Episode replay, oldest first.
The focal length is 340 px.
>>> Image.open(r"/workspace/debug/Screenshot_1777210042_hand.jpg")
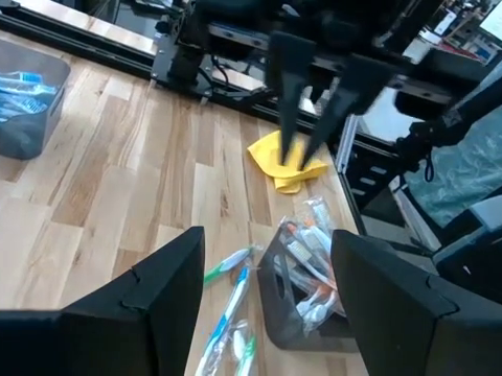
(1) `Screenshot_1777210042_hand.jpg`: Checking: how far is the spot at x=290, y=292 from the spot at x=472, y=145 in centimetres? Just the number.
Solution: 243.2
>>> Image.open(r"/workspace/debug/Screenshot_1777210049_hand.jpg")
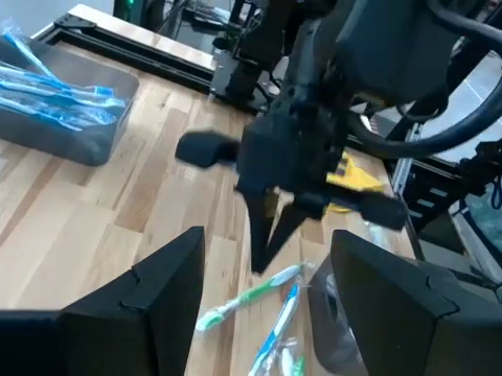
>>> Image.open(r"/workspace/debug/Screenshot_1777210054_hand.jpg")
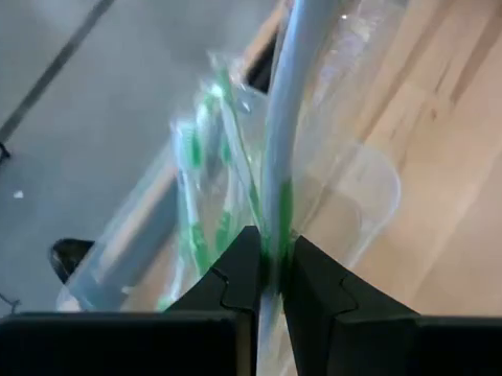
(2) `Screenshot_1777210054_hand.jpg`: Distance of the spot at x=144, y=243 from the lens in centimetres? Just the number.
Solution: 25.6
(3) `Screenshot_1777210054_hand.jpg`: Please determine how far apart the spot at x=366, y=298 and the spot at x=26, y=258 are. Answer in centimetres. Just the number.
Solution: 153.0
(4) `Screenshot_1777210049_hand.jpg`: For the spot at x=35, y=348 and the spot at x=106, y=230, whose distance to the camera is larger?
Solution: spot at x=106, y=230
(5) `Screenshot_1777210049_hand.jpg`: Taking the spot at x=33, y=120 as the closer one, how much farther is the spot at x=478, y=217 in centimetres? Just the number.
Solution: 200.0
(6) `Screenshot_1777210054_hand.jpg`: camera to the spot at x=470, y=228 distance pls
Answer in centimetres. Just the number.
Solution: 24.8
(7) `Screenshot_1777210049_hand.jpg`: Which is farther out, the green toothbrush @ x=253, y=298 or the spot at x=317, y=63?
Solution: green toothbrush @ x=253, y=298
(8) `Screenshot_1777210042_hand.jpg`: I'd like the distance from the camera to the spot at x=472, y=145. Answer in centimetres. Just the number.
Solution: 230.1
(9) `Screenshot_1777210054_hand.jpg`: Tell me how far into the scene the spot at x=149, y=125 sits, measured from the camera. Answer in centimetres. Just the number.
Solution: 133.0
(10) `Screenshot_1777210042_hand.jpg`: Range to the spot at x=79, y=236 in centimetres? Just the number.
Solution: 39.3
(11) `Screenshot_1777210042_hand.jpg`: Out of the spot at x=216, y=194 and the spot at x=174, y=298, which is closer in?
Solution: spot at x=174, y=298
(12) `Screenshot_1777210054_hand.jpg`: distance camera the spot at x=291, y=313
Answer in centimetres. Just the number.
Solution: 8.6
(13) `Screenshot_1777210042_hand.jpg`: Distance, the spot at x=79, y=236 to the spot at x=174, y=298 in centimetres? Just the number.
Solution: 37.3
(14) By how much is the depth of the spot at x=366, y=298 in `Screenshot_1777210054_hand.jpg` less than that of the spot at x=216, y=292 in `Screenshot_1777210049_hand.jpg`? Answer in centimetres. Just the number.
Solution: 34.5
